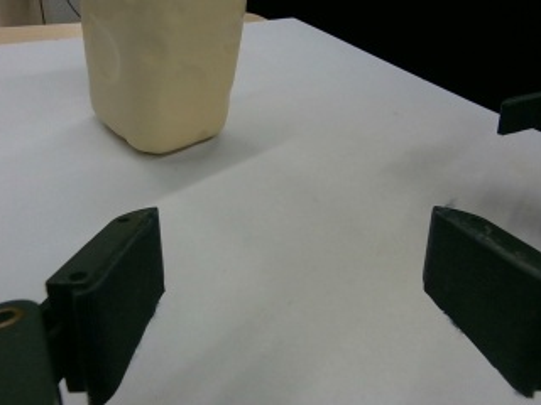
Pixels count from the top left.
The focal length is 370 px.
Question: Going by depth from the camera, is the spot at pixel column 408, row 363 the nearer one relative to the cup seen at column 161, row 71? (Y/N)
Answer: Y

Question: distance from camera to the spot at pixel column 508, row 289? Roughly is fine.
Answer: Looks like 7cm.

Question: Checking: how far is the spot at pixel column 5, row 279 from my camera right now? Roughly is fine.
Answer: About 17cm.

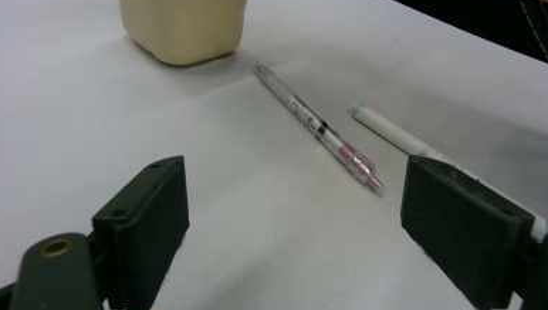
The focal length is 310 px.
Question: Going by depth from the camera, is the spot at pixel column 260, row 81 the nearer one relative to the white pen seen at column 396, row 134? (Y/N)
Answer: N

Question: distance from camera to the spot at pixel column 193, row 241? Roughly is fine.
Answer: Looks like 15cm.

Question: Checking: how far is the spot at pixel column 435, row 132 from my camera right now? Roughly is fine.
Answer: About 26cm.

